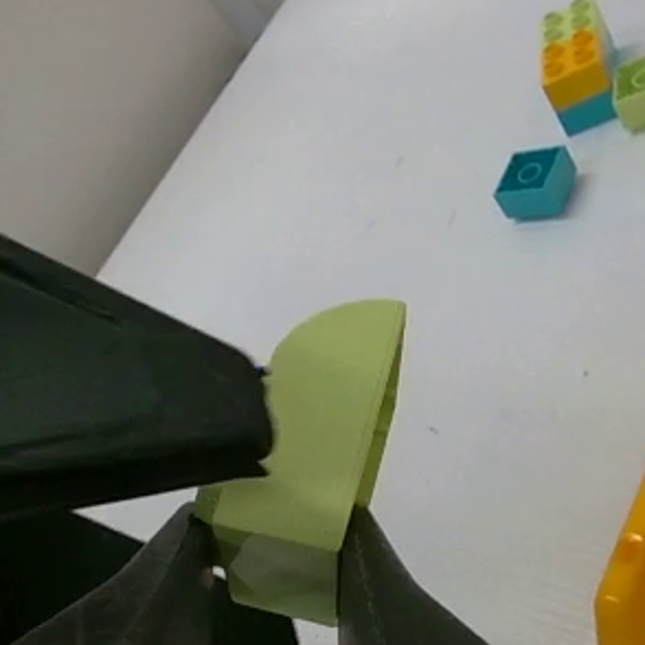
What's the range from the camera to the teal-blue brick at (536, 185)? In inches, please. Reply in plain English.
In this image, the depth of the teal-blue brick at (536, 185) is roughly 17.7 inches.

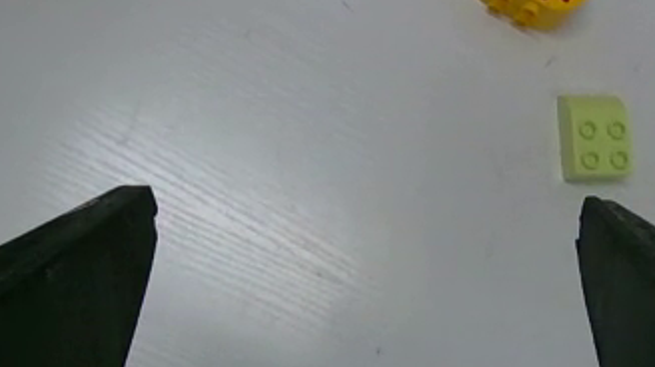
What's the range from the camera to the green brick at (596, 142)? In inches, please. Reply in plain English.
In this image, the depth of the green brick at (596, 142) is roughly 16.2 inches.

